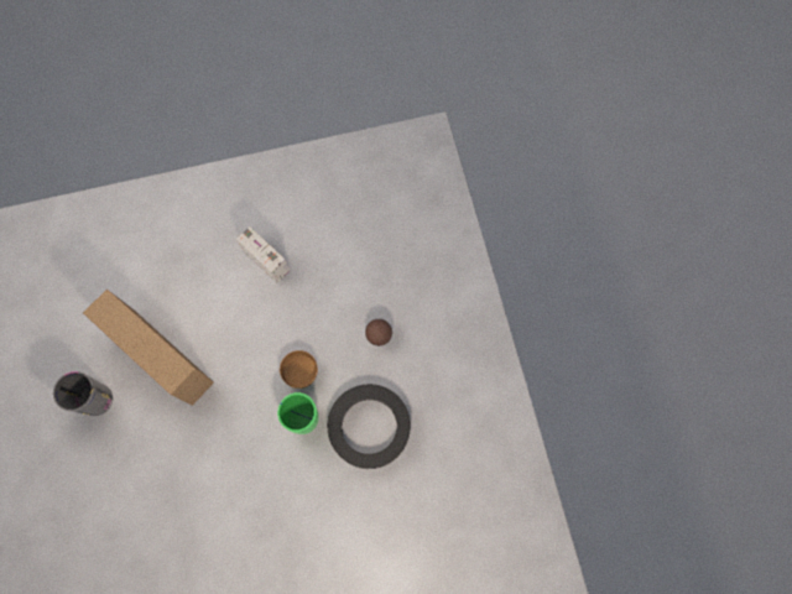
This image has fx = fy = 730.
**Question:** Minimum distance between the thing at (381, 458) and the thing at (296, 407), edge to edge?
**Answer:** 0.012 m.

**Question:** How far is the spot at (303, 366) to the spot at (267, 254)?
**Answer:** 0.169 m.

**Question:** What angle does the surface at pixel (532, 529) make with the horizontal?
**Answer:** 0 degrees.

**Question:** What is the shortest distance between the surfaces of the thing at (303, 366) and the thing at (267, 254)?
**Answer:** 0.111 m.

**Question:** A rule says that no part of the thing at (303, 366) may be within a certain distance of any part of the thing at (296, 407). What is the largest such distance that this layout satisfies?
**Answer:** 0.016 m.

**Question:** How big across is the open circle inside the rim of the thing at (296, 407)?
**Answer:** 0.046 m.

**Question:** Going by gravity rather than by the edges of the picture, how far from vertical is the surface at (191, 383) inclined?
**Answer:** 1 degree.

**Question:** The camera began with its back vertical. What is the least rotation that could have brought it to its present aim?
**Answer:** 74 degrees.

